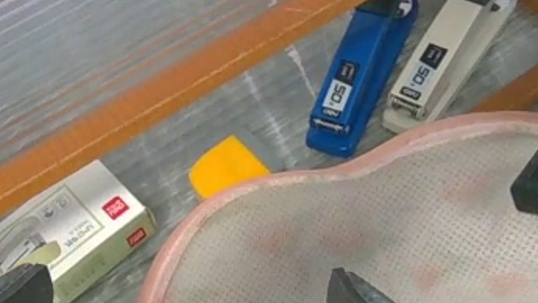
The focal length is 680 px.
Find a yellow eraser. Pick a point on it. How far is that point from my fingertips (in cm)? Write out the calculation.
Where the fingertips would meet: at (187, 281), depth ≈ 14.9 cm
Yellow eraser: at (228, 166), depth ≈ 42.5 cm
Forward = object depth − fingertip depth = 42.5 − 14.9 = 27.6 cm
Right of the fingertips ≈ 1.5 cm
Down from the fingertips ≈ -4.0 cm
Straight-line distance = √(forward² + right² + down²) = √(27.6² + 1.5² + (-4.0)²) = 27.9 cm
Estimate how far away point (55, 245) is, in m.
0.393
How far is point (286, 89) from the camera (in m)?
0.493
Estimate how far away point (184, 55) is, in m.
0.320
